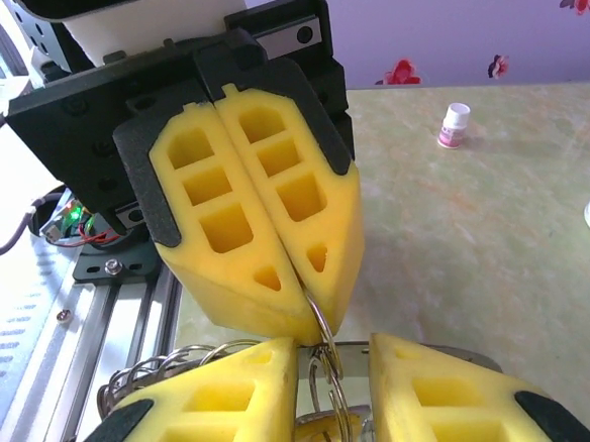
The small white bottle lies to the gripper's right.
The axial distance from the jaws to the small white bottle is 40cm.
